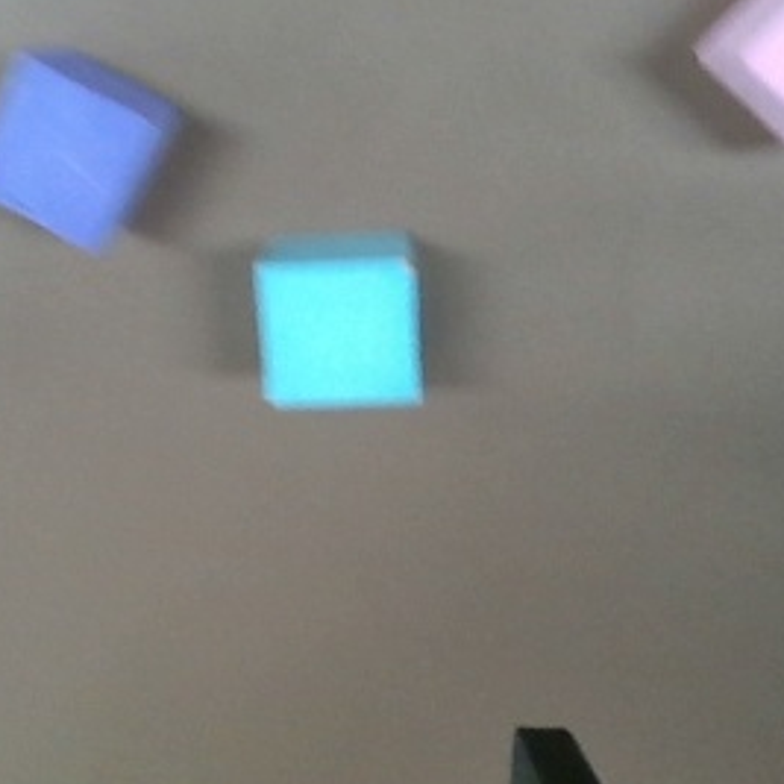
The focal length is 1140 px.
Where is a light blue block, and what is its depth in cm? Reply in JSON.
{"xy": [336, 295], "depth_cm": 45.7}
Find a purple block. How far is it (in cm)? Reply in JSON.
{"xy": [74, 136], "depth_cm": 44.9}
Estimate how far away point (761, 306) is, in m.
0.50
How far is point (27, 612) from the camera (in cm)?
57.7
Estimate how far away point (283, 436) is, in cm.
53.9
